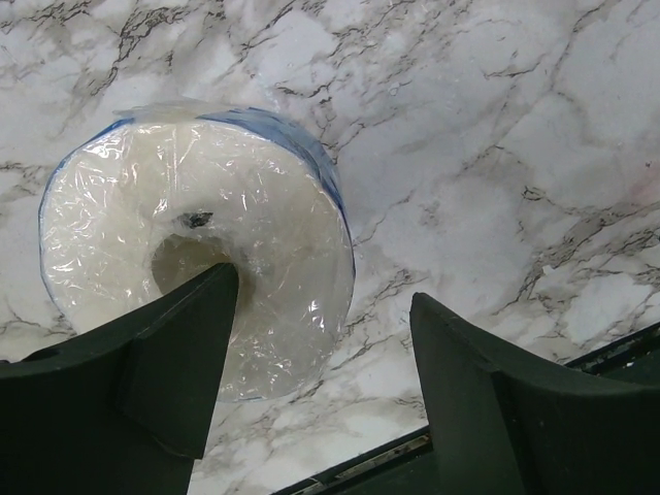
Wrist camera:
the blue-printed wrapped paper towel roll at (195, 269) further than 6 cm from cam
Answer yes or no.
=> Yes
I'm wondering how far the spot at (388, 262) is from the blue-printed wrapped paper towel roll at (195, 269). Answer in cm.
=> Estimated: 13.7 cm.
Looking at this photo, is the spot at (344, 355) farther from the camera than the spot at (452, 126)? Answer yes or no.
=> Yes
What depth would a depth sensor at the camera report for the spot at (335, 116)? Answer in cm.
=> It's 22.4 cm away.
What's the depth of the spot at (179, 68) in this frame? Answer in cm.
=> Maybe 21.5 cm.
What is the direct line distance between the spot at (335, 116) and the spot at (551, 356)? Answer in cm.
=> Just about 21.5 cm.
